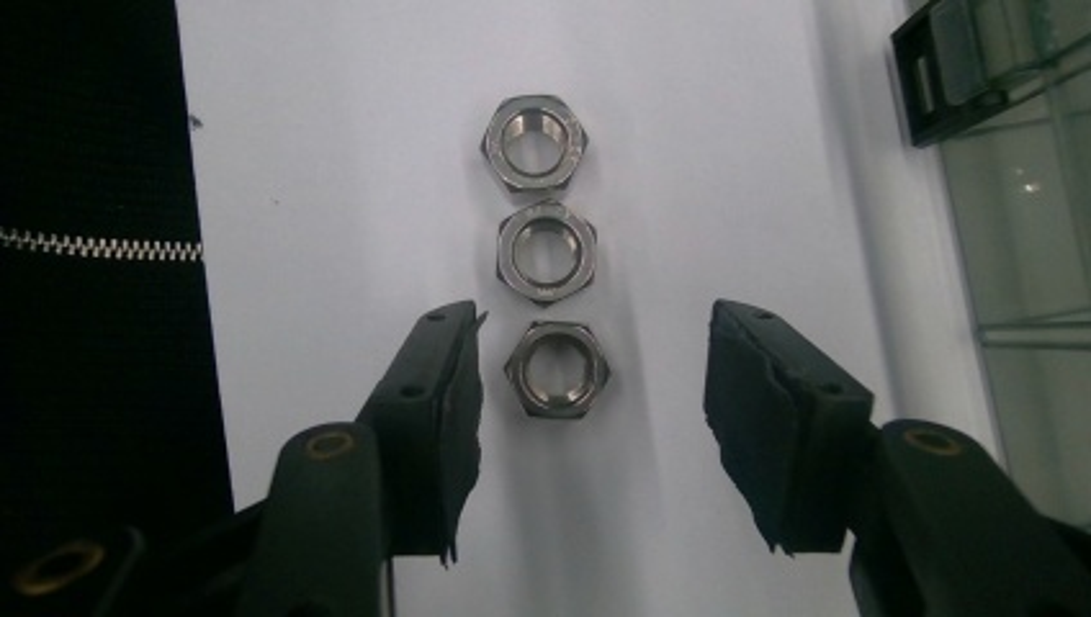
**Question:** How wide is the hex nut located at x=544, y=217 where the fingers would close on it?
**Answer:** 2.1 cm

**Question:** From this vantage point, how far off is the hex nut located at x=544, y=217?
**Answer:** 12.0 cm

